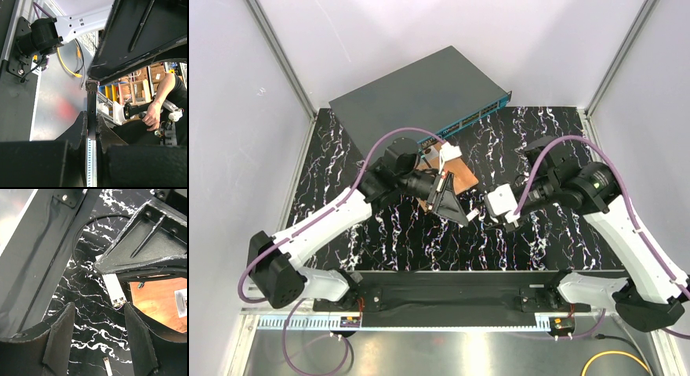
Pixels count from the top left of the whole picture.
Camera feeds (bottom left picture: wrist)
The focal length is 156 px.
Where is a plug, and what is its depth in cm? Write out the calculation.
Position in the image: (113, 289)
Endpoints: (108, 274), (121, 306)
Span in the image = sqrt((121 - 108)^2 + (306 - 274)^2) = 35 px
Actual span: about 3.4 cm
Distance from the camera = focal length * actual span / span in the image = 156 * 3.4 / 35 = 15.2 cm
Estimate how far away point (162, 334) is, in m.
0.075
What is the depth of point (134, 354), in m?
0.110
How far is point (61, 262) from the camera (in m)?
0.455
